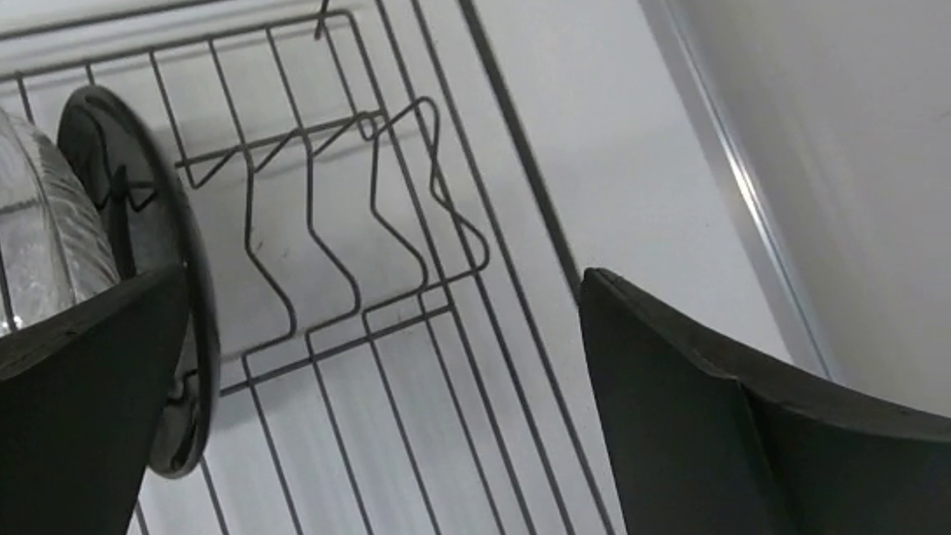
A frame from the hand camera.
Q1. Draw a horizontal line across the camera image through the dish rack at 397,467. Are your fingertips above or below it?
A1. In the camera image, the fingertips are above the dish rack at 397,467.

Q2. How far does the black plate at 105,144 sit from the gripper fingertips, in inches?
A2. 5.7 in away.

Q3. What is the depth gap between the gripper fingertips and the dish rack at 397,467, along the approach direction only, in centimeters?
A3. 3.7 cm from the fingertips.

